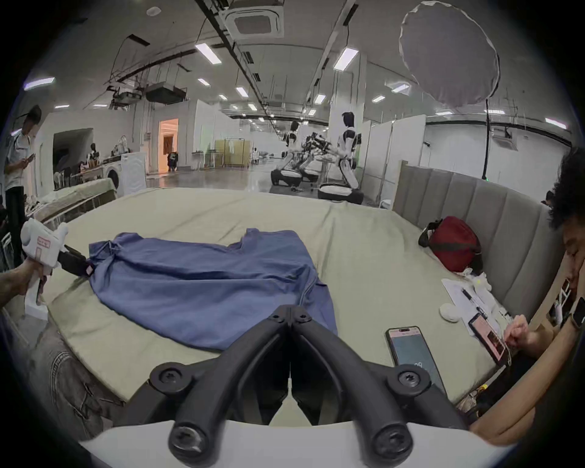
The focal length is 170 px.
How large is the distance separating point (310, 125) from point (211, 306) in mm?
8523

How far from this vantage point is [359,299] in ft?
1.05

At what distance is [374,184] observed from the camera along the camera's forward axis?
11.043 feet

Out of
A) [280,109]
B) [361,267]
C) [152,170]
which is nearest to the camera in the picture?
[361,267]

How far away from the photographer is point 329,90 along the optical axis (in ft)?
16.85

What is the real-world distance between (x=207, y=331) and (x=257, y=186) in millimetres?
4024

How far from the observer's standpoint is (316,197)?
3.23 metres

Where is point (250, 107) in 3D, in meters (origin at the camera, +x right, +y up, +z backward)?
(-1.944, 5.923, -6.497)

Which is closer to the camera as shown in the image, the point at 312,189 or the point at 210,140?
the point at 312,189

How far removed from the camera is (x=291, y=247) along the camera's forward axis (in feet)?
1.54

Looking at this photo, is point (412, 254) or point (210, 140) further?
point (210, 140)

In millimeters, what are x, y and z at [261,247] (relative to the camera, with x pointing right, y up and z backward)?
(-83, -36, -455)

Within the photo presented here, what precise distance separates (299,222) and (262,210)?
0.630 ft

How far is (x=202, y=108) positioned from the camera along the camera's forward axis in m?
5.23

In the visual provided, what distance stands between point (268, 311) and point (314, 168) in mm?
5246

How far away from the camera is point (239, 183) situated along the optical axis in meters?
4.26

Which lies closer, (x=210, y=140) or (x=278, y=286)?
(x=278, y=286)

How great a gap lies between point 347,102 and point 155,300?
21.960ft

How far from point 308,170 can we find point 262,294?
16.324 ft

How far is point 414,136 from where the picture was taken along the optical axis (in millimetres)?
1978

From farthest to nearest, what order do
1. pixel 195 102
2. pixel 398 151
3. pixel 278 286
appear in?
pixel 195 102
pixel 398 151
pixel 278 286

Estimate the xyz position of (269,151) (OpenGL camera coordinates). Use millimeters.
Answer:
(-1021, 3679, -7129)

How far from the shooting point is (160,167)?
5.64 meters
